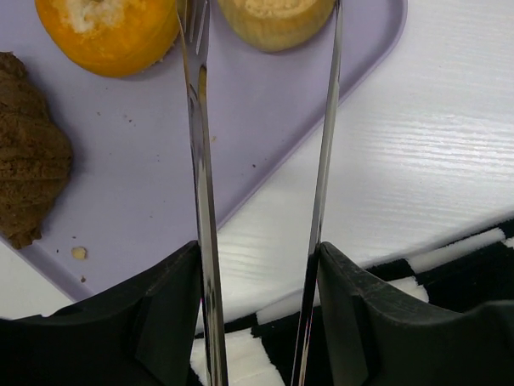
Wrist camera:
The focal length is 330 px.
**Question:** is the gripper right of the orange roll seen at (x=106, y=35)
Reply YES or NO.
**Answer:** YES

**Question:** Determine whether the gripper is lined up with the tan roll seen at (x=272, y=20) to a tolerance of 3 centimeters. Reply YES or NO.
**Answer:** NO

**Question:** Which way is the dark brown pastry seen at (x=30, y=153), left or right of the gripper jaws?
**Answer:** Left for the dark brown pastry seen at (x=30, y=153).

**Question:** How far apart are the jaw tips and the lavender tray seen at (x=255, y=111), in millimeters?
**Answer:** approx 105 millimeters

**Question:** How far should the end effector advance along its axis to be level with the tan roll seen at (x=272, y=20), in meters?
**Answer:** Close to 0.105 meters.

